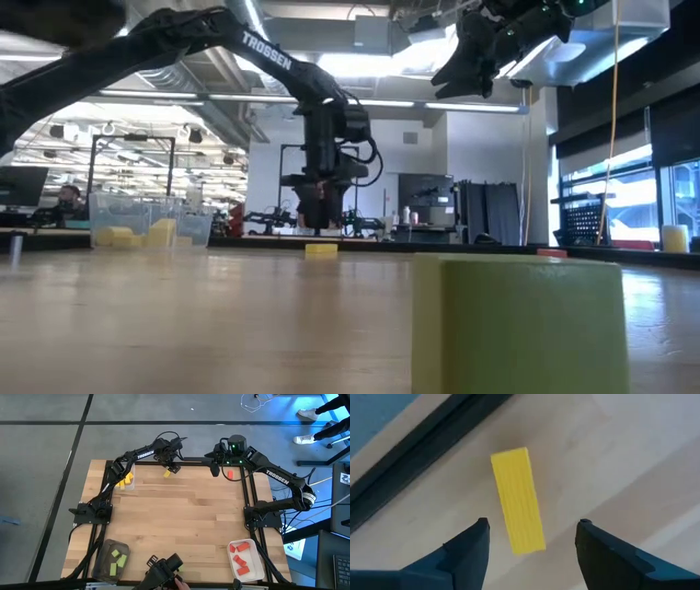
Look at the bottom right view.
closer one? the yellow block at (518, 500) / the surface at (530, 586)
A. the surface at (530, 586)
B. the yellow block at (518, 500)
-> B
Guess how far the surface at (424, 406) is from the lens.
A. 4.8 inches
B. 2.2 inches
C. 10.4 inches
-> A
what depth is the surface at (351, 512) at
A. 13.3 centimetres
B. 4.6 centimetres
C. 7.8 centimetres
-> A
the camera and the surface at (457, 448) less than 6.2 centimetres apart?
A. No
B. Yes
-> A
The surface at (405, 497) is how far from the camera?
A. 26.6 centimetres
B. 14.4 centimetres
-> B
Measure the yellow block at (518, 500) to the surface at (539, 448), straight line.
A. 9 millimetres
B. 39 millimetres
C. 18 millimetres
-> B
